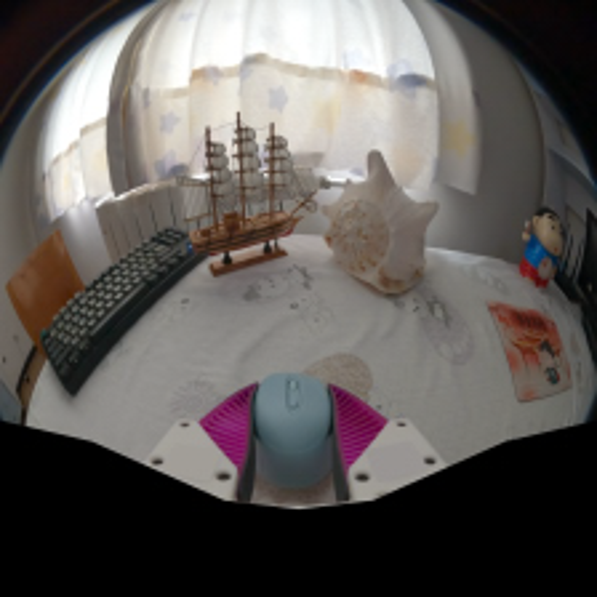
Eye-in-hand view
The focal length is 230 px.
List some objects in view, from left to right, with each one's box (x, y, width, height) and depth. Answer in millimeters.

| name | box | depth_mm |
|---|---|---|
| wooden model sailing ship | [187, 115, 130, 160] | 310 |
| large white seashell | [322, 152, 118, 141] | 301 |

